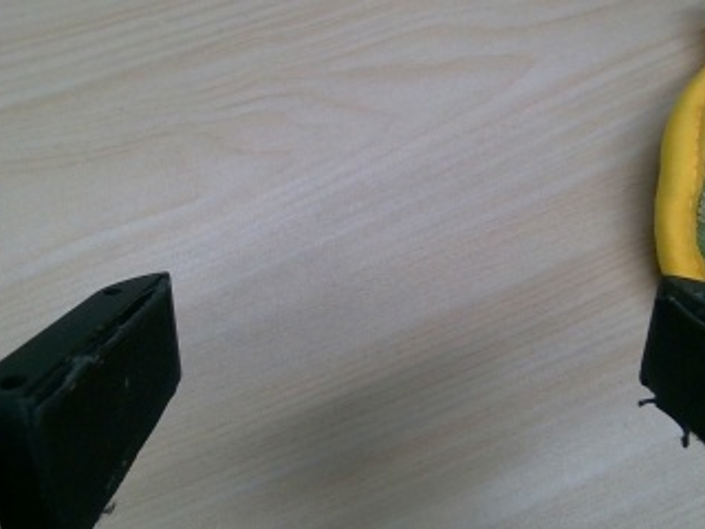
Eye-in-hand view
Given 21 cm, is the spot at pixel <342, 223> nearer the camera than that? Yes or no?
Yes.
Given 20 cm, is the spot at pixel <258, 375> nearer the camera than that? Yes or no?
Yes.
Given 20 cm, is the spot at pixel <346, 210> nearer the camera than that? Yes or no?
Yes.
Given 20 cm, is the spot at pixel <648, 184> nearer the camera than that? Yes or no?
Yes.
